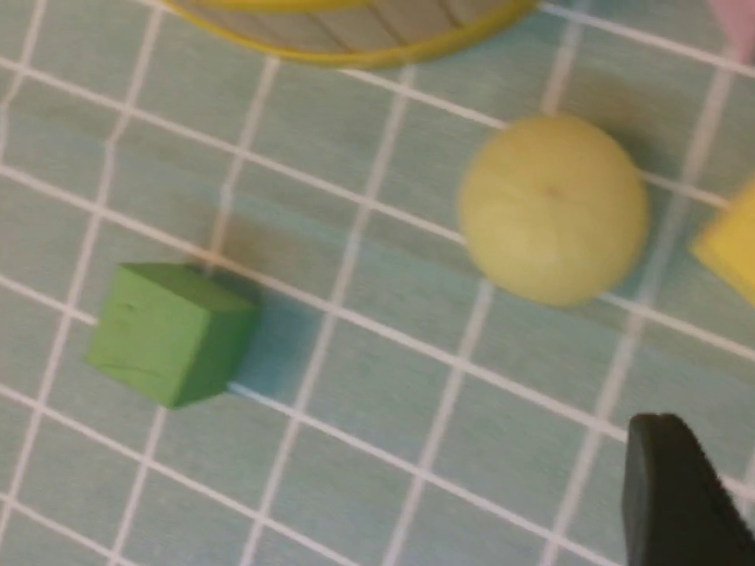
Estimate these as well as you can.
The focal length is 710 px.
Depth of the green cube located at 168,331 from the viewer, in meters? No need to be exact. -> Around 0.23m.
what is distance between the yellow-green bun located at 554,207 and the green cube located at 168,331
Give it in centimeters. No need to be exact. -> Around 13cm.
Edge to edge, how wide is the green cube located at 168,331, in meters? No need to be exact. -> Around 0.05m.
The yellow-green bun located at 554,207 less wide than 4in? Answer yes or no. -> Yes.
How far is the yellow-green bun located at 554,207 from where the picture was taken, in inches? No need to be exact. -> Around 8in.
